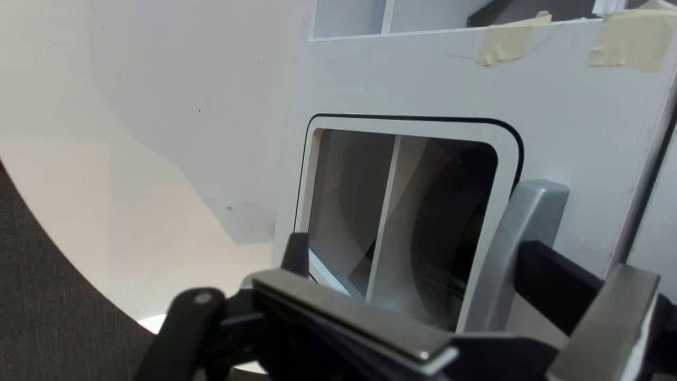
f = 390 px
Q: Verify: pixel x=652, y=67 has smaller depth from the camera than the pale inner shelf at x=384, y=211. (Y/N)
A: Y
